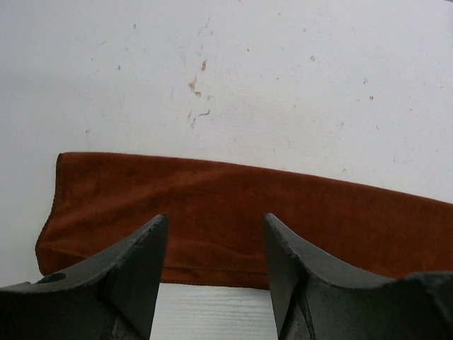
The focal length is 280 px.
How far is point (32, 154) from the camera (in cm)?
30.6
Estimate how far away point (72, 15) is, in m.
0.341
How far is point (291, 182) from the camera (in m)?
0.358
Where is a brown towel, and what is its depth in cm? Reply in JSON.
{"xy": [389, 233], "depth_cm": 37.6}
